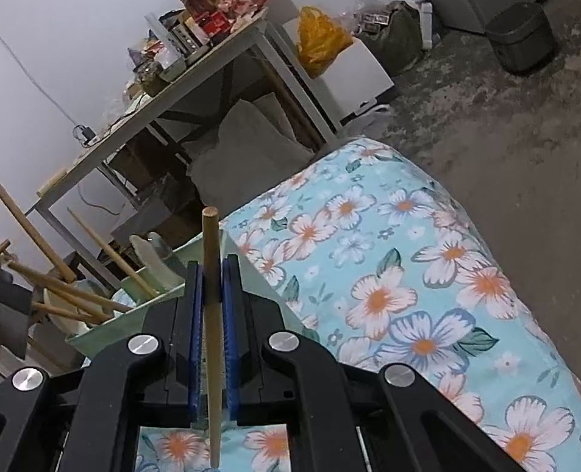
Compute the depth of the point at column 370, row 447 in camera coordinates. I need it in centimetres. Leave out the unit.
7.5
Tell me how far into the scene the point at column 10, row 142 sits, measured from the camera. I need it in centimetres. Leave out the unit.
179.7
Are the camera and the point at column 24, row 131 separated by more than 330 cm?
no
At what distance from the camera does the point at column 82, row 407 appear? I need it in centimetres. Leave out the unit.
6.1
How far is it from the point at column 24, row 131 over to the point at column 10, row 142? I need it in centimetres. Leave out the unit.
17.0
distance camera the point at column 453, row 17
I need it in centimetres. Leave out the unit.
172.6
